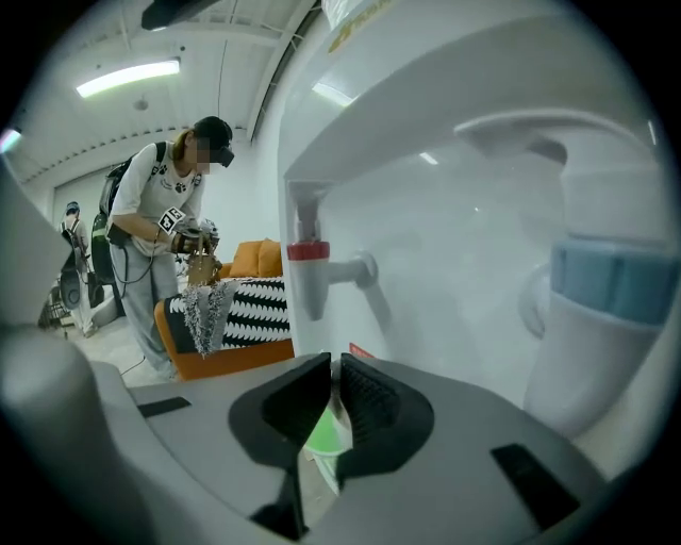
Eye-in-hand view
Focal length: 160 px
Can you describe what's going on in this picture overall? A gripper's dark jaws are held close to a white water dispenser with a red-ringed tap and a blue-ringed tap. Off to the left, a person in a white T-shirt, cap and backpack leans over an orange sofa with a patterned black and white cover, holding something brown. Another person stands further back in the bright, white room.
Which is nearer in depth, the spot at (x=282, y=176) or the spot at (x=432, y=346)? spot at (x=432, y=346)
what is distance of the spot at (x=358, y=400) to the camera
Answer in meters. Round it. 0.08
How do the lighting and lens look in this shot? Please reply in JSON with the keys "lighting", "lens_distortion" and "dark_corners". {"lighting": "bright, from ceiling lights", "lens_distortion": "strong fisheye", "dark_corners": true}
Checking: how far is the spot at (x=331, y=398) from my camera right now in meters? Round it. 0.10
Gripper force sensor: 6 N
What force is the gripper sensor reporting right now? The gripper force sensor is reporting 6 N.
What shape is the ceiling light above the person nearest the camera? A long, thin strip
